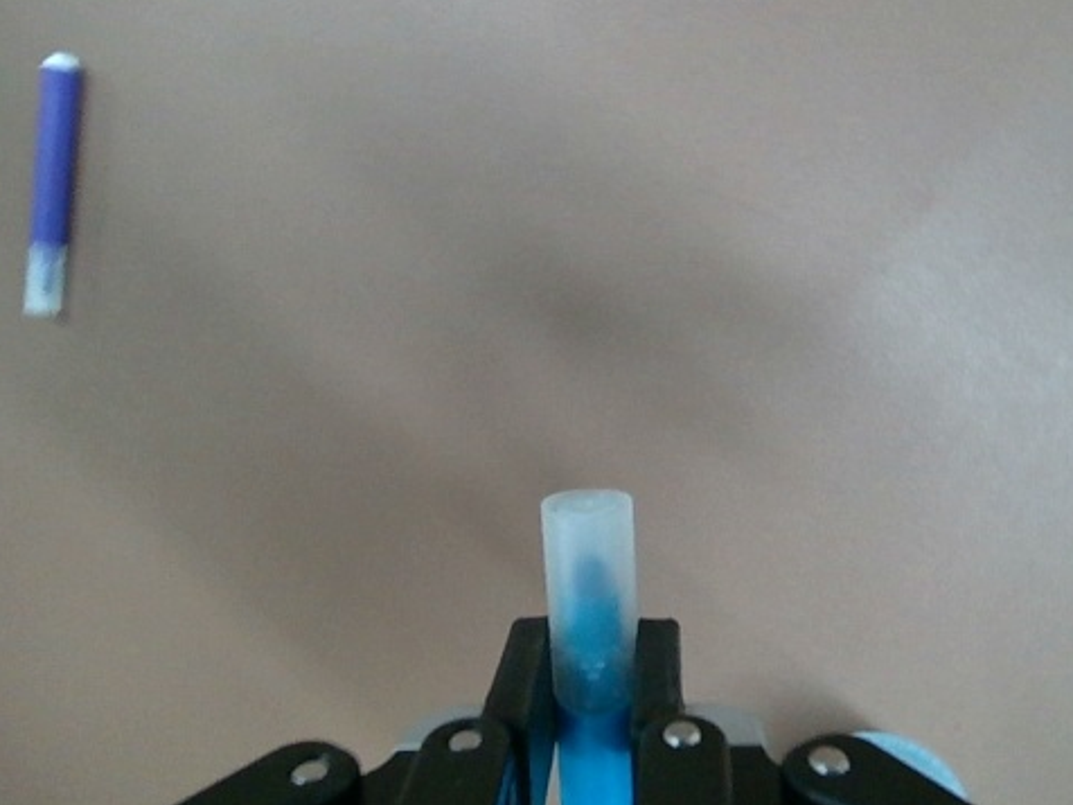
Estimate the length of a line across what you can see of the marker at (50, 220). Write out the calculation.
Actual size ≈ 13.6 cm
Edge pixels: (43, 315), (63, 52)
Size in the image = √((63 - 43)² + (315 - 52)²) = 264 px
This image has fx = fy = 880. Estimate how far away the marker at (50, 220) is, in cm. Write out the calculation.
Depth = focal length × actual size / size in the image = 880 × 13.6 / 264 = 45.3 cm
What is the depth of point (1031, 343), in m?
0.36
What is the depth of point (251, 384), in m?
0.44
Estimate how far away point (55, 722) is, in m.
0.48
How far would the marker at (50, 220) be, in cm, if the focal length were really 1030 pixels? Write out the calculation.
Depth = focal length × actual size / size in the image = 1030 × 13.6 / 264 = 53.1 cm
